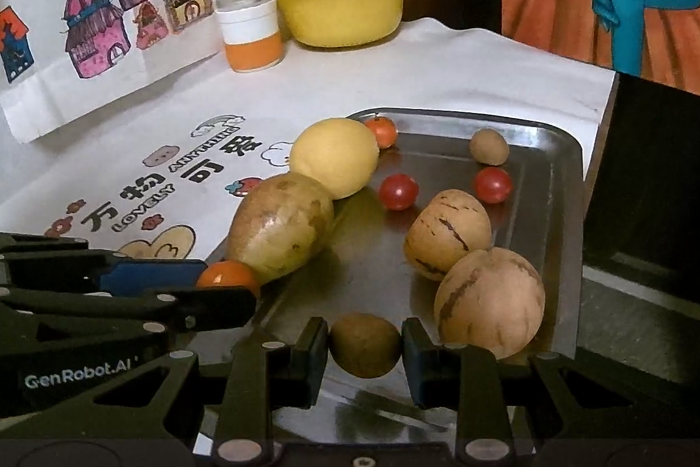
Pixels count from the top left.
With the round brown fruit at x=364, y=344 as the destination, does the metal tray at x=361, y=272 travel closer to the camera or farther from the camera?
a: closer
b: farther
a
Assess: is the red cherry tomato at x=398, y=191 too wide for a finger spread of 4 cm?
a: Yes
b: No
b
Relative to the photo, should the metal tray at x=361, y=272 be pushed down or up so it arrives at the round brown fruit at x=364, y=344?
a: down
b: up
a
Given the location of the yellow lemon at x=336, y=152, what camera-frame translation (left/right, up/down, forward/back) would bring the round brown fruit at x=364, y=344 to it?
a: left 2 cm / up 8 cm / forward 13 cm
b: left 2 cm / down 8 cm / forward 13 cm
a
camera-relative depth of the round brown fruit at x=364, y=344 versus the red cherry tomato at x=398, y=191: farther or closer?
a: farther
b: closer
b
